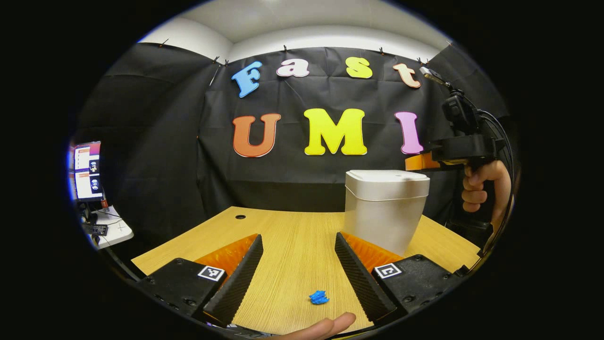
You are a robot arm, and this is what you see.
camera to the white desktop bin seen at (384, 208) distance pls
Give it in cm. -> 26.3 cm
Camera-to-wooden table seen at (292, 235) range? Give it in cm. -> 51.0 cm
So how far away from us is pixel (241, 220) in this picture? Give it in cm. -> 62.6 cm
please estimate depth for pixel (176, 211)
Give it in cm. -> 61.6 cm
